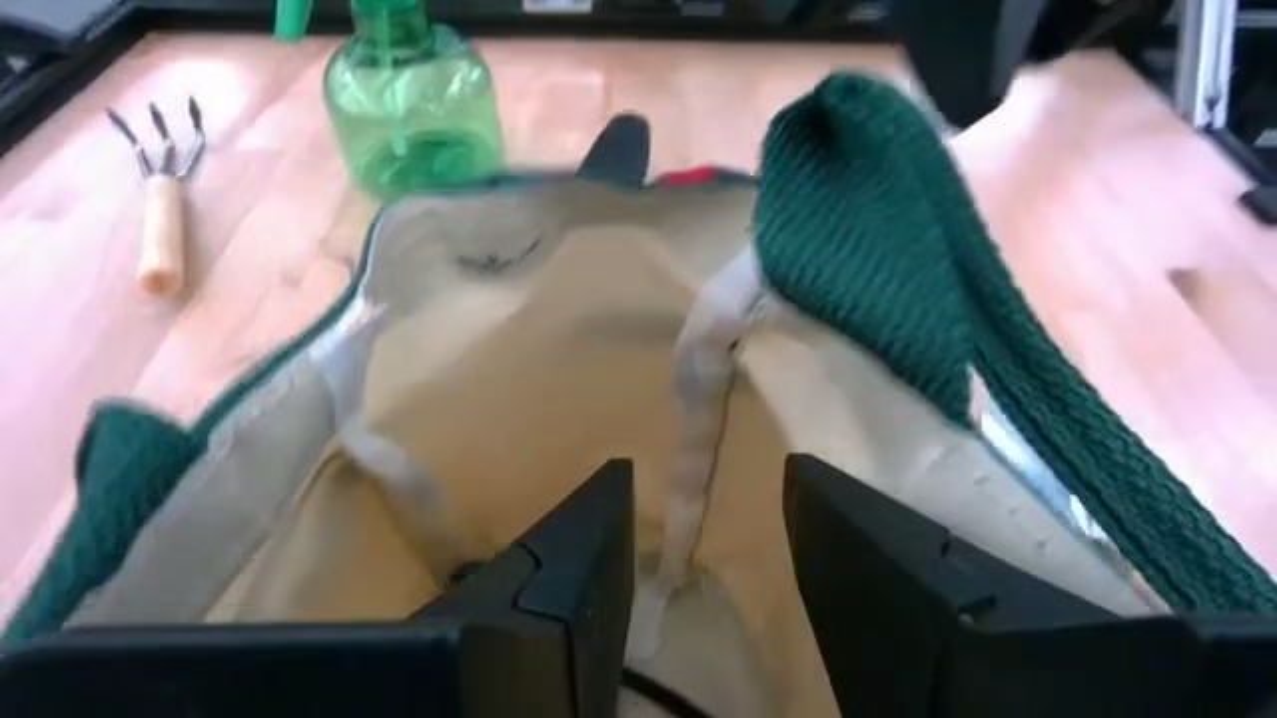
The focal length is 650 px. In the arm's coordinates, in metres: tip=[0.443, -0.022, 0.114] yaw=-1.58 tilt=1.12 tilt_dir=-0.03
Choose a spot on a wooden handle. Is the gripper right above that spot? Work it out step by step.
Wooden handle: at (162, 272)
Where the gripper would land: (669, 686)
Offset right in the image: about -0.223 m
Offset up in the image: about 0.167 m
Image right, in the arm's axes = (cos(yaw), sin(yaw)) = (cos(-1.58), sin(-1.58)) = (-0.009, -1.000)
Image up, in the arm's axes = (-sin(yaw), cos(yaw)) = (1.000, -0.009)
Move = offset right * image right + offset up * image up = -0.223 * (-0.009, -1.000) + 0.167 * (1.000, -0.009) = (0.169, 0.221) m
Target = tip + move = (0.443, -0.022) + (0.169, 0.221) = (0.612, 0.199) m
Distance to move = sqrt(0.169^2 + 0.221^2) = 0.278 m
Lined up (within 0.02 m)? 0.278 >= 0.02, so no
